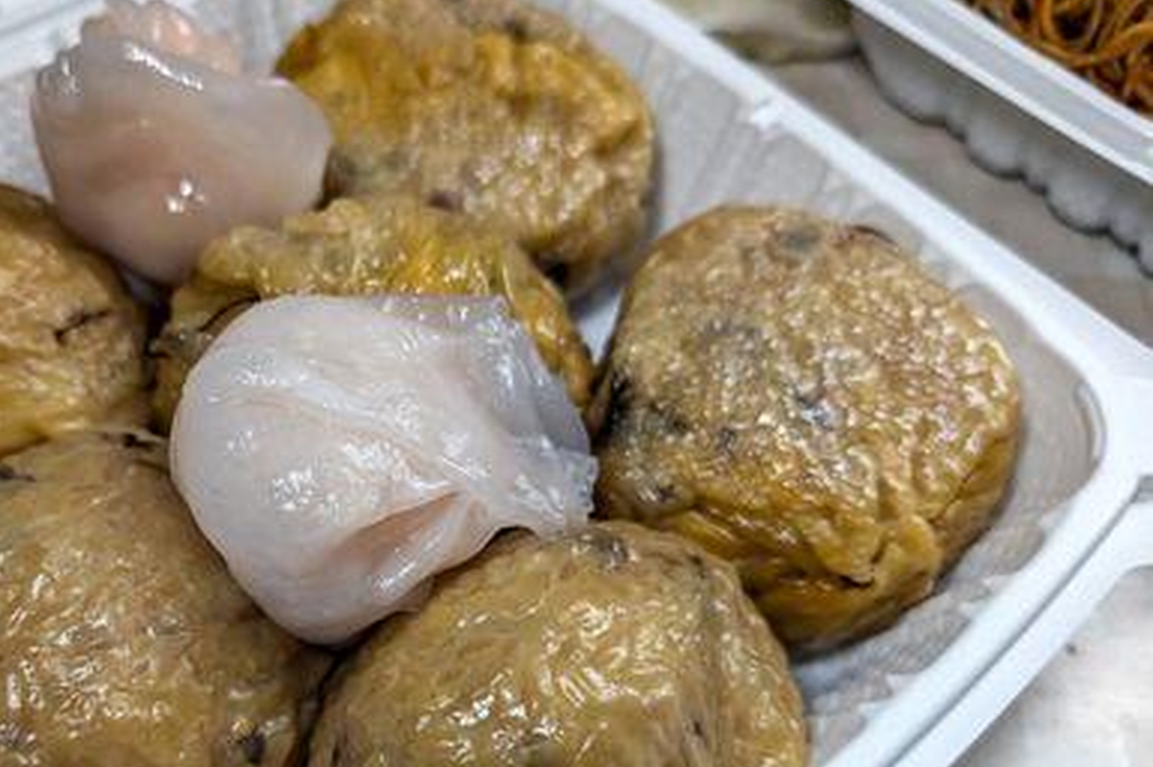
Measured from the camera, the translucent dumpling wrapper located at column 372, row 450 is 293 mm away.
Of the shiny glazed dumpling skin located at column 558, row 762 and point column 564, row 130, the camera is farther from point column 564, row 130.
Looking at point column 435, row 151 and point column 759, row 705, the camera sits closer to point column 759, row 705.
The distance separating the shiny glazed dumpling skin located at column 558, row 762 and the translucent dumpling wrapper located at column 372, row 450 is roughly 49 mm.
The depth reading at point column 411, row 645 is 290 mm.
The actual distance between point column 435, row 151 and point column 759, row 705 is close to 117 mm.
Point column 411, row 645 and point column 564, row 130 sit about 113 mm from each other.
